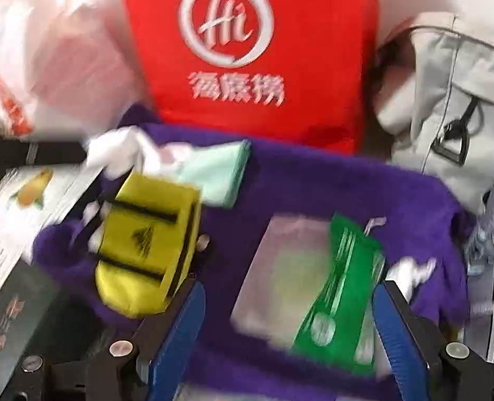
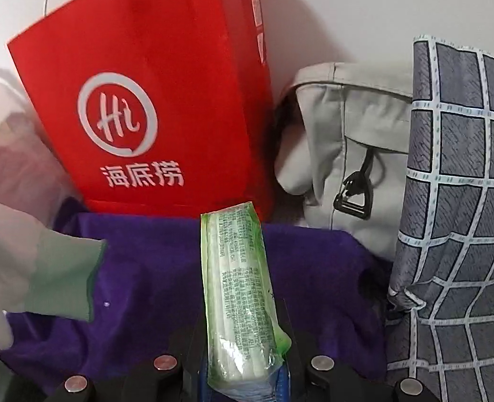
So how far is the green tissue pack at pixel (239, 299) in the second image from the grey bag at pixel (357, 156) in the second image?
7.0 in
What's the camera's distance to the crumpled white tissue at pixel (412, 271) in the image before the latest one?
8.2 in
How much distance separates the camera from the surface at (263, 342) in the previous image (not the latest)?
8.0 in
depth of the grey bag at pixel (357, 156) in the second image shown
9.0 in
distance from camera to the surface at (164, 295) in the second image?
10.5 in
